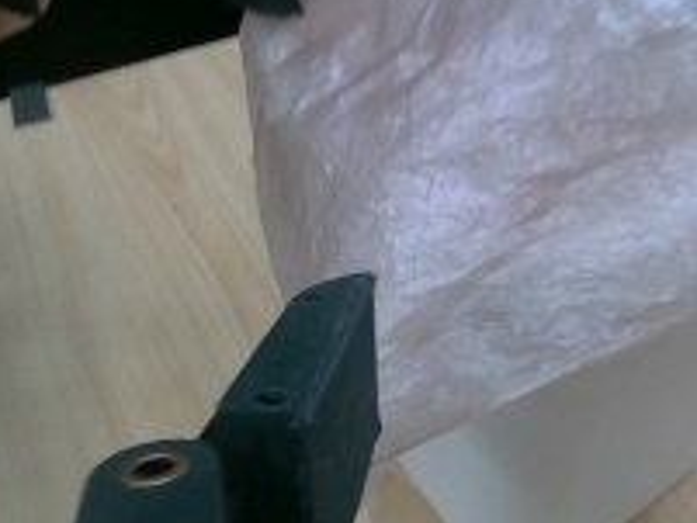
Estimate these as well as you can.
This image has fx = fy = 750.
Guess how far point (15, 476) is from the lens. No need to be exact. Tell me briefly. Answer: The scene depth at point (15, 476) is 31 centimeters.
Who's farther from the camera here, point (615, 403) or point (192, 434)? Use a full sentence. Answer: Of point (615, 403) and point (192, 434), the one with the larger depth is point (192, 434).
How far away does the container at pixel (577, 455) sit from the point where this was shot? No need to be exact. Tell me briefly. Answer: The depth of the container at pixel (577, 455) is 21 centimeters.
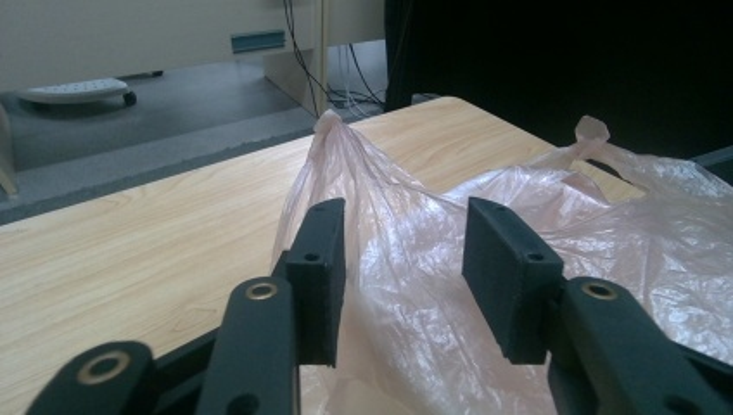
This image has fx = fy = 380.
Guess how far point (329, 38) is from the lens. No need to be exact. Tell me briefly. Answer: The scene depth at point (329, 38) is 156 centimeters.
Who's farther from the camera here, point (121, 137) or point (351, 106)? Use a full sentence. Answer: Of point (121, 137) and point (351, 106), the one with the larger depth is point (351, 106).
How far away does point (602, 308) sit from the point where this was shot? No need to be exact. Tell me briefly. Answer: The depth of point (602, 308) is 6 centimeters.
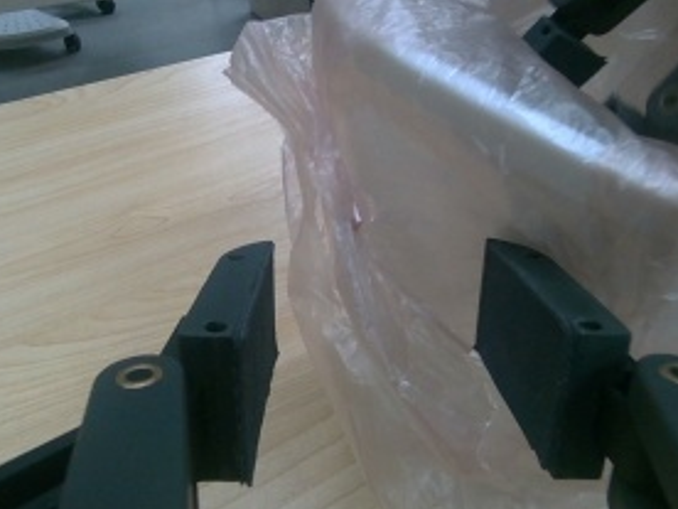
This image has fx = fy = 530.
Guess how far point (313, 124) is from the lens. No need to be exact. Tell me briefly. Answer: The scene depth at point (313, 124) is 13 centimeters.
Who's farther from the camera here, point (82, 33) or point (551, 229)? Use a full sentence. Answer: Of point (82, 33) and point (551, 229), the one with the larger depth is point (82, 33).
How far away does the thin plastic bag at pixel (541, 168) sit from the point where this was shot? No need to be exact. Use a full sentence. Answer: The depth of the thin plastic bag at pixel (541, 168) is 9 centimeters.
